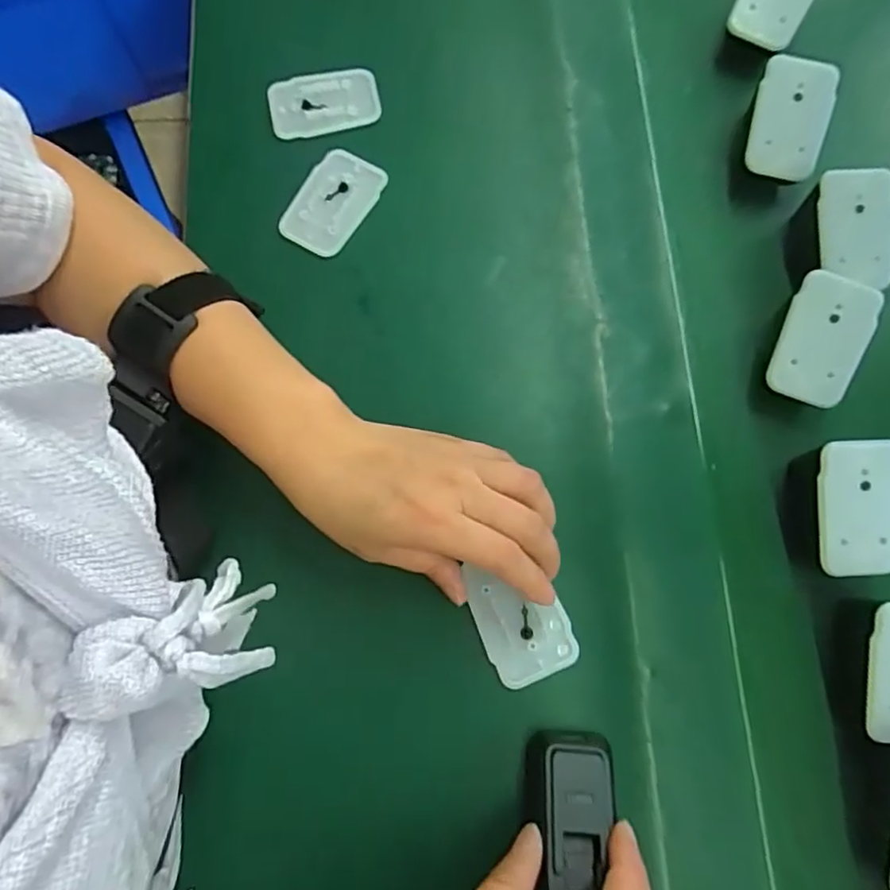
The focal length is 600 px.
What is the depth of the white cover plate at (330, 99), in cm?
39.5
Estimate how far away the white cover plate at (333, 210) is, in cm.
37.8
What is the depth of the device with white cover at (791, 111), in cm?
35.8
